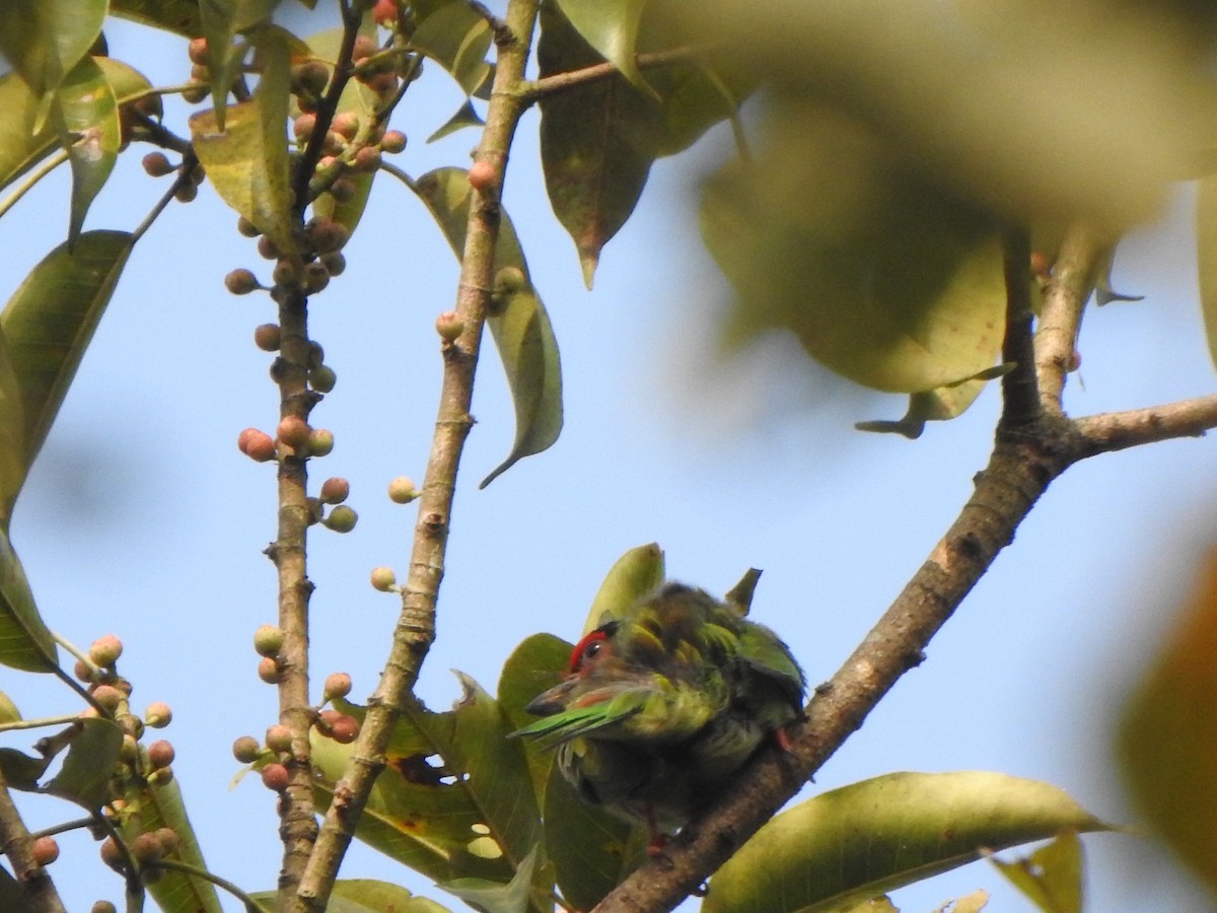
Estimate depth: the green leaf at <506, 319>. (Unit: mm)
762
